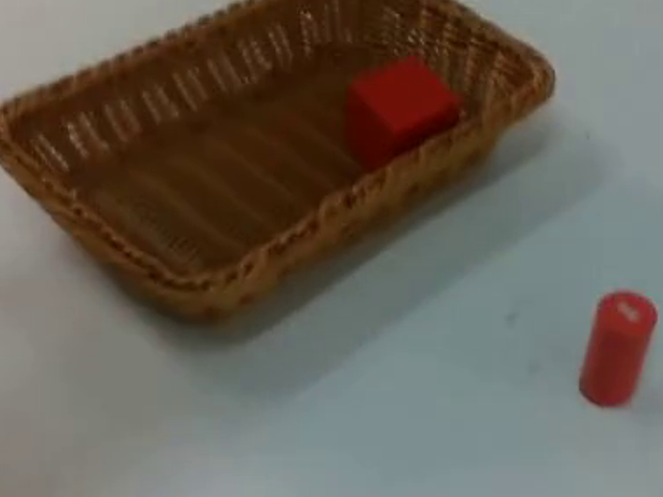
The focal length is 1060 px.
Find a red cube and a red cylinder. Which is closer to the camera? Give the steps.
Red cube: at (398, 105), depth ≈ 60.1 cm
Red cylinder: at (615, 349), depth ≈ 50.7 cm
Comparison: 50.7 < 60.1
Answer: red cylinder
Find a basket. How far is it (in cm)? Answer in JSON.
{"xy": [189, 157], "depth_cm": 64.3}
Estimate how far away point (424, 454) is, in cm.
51.7
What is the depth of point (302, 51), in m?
0.700
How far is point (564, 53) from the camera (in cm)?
75.9
